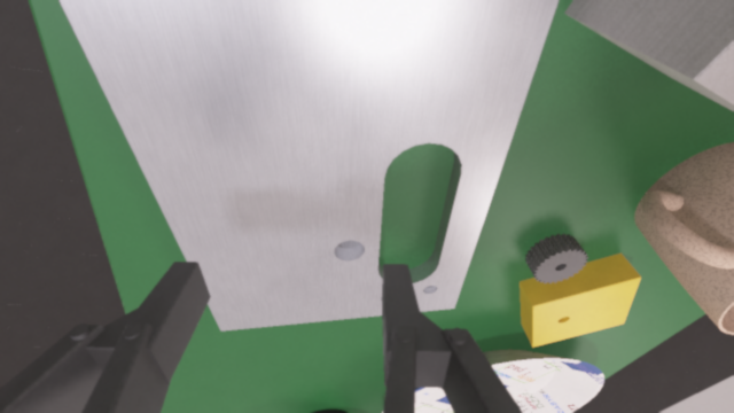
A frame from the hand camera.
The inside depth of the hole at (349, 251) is 1.0cm.
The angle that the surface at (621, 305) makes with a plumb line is 90 deg.
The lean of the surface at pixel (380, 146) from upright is 90 deg.
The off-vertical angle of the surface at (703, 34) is 0 deg.
